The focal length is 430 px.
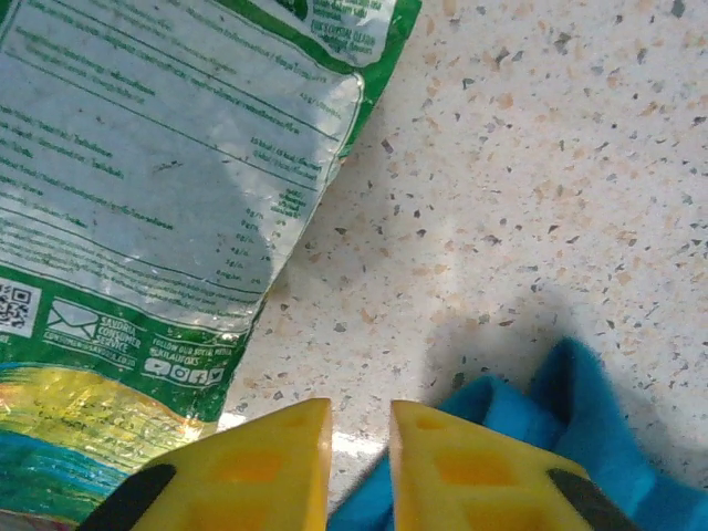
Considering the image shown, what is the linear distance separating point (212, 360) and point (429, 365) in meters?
0.06

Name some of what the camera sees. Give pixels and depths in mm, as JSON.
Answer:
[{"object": "printed green-and-white packet", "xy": [144, 166], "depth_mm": 73}]

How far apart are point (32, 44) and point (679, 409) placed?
0.18m

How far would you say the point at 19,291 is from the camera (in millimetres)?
79

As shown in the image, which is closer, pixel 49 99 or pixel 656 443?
pixel 49 99

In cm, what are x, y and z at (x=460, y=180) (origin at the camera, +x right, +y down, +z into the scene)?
(2.6, -2.1, 10.6)

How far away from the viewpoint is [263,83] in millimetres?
74

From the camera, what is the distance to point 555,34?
0.319 feet

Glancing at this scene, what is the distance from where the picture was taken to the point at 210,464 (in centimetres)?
6.5

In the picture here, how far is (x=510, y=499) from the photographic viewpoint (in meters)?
0.06

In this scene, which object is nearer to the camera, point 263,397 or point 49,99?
point 49,99

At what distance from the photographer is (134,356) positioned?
0.09 meters

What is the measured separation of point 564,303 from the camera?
0.12 m

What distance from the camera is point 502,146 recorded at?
104mm

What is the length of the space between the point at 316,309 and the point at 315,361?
0.01 metres

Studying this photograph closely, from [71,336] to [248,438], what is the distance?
0.04 m

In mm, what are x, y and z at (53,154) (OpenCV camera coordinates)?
(-50, -18, 71)

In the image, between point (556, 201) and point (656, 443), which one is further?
point (656, 443)
